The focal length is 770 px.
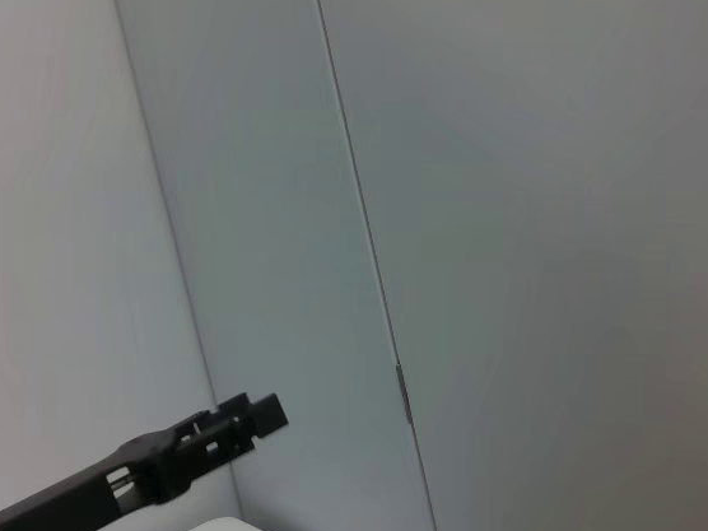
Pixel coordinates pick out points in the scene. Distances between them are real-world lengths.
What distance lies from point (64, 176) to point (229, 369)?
27.4 cm

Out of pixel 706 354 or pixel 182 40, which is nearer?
pixel 706 354

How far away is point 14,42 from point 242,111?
11.59 inches

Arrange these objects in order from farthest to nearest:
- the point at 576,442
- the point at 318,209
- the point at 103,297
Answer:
the point at 103,297
the point at 318,209
the point at 576,442

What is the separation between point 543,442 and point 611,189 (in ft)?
0.57

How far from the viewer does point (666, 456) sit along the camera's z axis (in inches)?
16.23

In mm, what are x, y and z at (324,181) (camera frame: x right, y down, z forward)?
(-23, -66, 602)

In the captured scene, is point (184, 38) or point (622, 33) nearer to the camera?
point (622, 33)

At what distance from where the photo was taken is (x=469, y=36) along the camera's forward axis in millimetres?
443

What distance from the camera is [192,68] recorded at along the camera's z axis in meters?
0.74

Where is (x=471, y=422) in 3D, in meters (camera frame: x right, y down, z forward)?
(0.081, 0.107, 0.532)

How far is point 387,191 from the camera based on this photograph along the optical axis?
541 millimetres

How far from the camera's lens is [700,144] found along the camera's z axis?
1.156 ft

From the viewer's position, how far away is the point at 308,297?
2.196 feet

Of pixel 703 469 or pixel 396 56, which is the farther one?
pixel 396 56

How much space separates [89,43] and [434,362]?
0.55m

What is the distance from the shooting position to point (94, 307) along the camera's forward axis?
2.782ft

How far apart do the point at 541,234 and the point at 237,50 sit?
0.35m

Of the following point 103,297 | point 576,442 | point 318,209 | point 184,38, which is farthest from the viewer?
point 103,297

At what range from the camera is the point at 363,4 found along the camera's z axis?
50.9cm

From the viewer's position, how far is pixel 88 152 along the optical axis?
0.84 meters

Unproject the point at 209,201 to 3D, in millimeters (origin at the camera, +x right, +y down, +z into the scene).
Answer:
(-147, -65, 784)

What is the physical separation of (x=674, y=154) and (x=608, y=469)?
0.613ft
